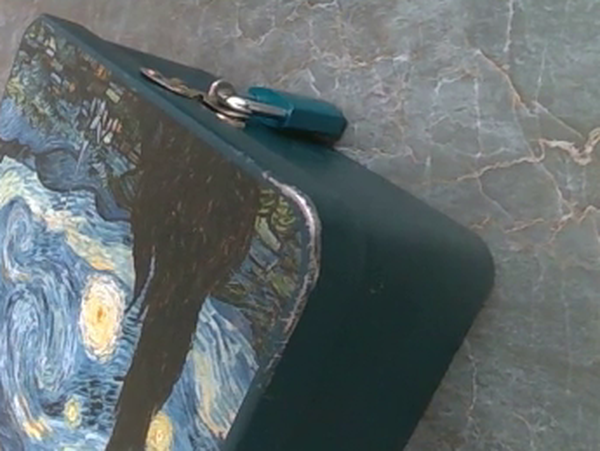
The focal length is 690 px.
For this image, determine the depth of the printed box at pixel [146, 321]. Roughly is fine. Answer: 169 mm
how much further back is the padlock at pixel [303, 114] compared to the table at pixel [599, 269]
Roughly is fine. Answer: 48 mm
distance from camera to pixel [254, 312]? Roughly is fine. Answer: 142 mm
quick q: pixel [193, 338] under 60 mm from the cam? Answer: no
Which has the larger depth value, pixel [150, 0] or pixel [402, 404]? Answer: pixel [150, 0]
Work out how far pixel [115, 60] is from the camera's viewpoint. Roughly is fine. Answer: 203 mm
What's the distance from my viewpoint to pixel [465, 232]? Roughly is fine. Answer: 190 mm
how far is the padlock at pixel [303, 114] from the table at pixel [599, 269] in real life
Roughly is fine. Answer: 97 mm
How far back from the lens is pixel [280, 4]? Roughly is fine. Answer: 259 mm
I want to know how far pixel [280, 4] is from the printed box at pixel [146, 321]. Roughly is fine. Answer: 145 mm
